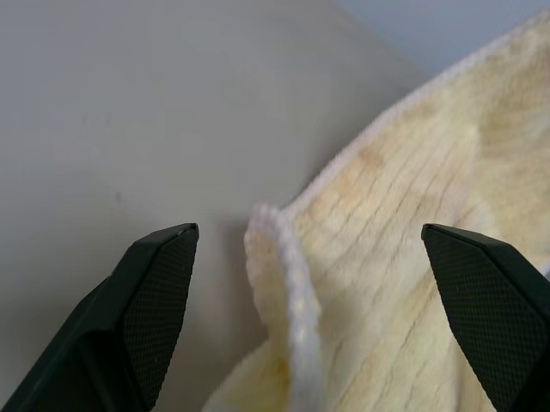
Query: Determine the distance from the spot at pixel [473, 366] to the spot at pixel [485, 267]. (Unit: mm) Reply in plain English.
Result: Looks like 24 mm.
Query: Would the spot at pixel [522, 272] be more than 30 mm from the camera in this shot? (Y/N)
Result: Y
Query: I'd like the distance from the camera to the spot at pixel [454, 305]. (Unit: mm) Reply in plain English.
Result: Estimated at 87 mm.
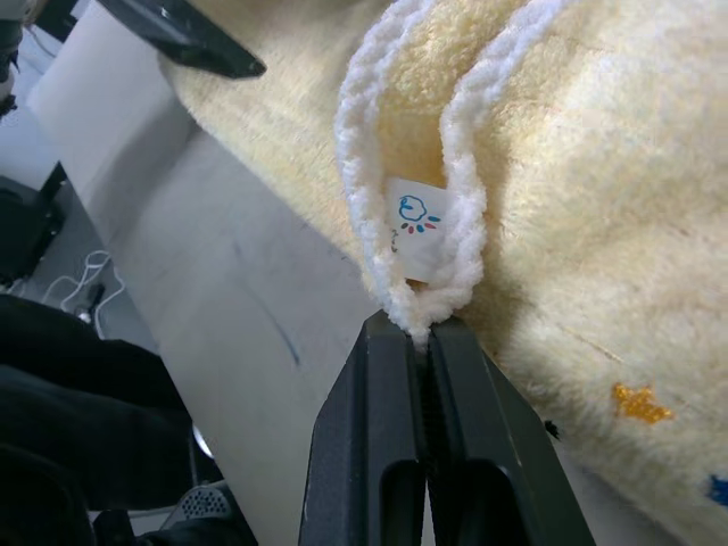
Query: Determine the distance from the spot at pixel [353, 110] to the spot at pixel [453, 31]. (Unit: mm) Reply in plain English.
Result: Looks like 28 mm.
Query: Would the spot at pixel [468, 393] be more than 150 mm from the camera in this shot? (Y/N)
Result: N
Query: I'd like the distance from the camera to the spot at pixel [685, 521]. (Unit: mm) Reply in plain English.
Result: Estimated at 74 mm.
